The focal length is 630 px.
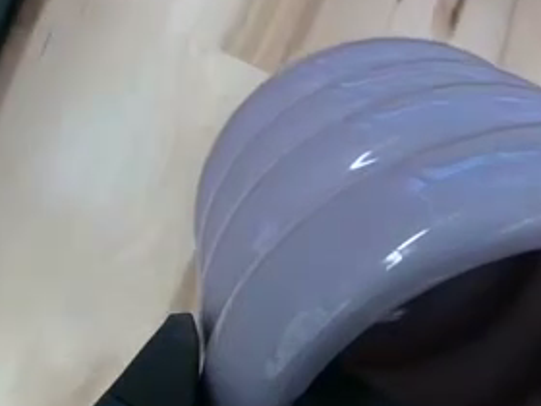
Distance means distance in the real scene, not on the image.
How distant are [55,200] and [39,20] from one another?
62 mm

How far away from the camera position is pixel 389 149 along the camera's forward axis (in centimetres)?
8.9

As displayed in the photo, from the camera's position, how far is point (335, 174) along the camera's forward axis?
0.089 metres

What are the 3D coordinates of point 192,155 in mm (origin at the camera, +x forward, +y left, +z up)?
(221, 28, 17)

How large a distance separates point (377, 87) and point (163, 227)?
0.418 ft

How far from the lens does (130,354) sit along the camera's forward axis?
0.727ft

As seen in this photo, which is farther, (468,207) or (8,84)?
(8,84)

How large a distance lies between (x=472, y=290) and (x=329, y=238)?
73mm

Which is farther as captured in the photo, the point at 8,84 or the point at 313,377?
the point at 8,84

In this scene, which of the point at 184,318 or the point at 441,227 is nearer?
the point at 441,227

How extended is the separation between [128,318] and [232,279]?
140mm

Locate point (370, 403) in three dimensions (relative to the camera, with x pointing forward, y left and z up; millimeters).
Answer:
(73, -11, -23)

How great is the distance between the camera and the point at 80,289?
21.7cm

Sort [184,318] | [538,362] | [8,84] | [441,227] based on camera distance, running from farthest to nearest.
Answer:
[8,84], [538,362], [184,318], [441,227]

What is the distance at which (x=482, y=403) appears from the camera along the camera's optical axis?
137mm

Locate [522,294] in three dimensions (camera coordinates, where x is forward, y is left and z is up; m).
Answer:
(0.142, -0.052, -0.020)

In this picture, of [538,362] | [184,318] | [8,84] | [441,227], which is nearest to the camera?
[441,227]

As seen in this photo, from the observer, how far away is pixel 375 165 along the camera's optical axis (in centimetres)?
8.7

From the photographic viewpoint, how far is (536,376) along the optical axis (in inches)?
5.39

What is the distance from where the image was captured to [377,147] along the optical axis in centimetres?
9.1

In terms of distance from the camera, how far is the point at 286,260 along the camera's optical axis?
8.2 cm

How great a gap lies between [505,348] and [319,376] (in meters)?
0.076

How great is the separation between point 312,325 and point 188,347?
0.075 feet
